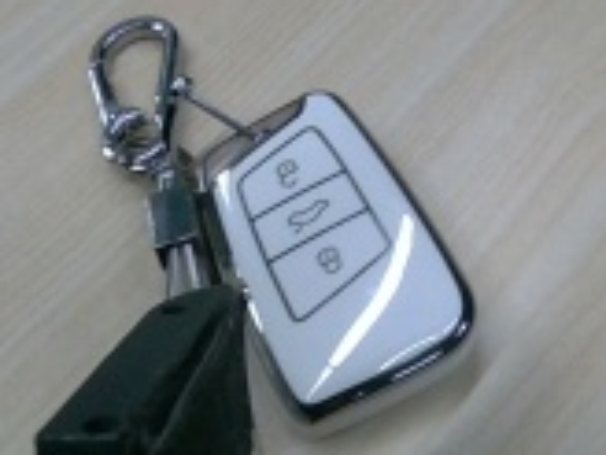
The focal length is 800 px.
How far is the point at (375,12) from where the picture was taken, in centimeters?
20.0 centimetres
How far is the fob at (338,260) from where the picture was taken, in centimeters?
15.1 centimetres
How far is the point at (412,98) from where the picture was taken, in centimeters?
18.4 centimetres
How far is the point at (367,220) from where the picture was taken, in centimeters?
15.3 centimetres
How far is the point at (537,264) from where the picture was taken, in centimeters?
15.7 centimetres
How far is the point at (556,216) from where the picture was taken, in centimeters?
16.2 centimetres
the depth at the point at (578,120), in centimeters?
17.4 centimetres
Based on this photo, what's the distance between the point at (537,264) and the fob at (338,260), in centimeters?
4.1 centimetres
